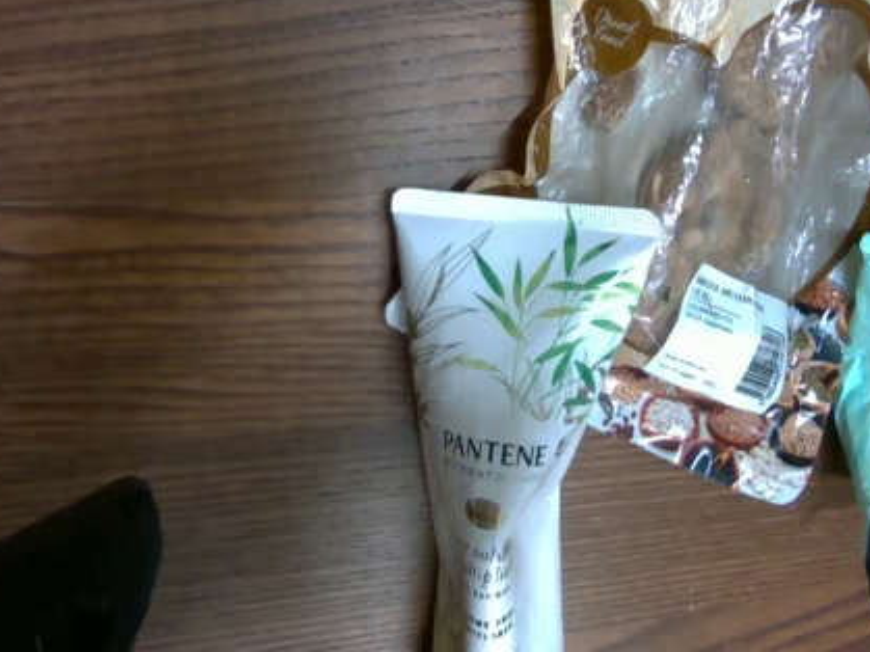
Question: How far does the TCP still need to travel forward to reach the level of the white barcode label at (719, 358)?
Answer: About 11.4 cm.

Question: How far must the fingertips go to be at the tube?
Answer: Close to 10.9 cm.

Question: What left-right shift would put the TCP in line with the white barcode label at (719, 358)?
Answer: It's 7.0 cm to the right.

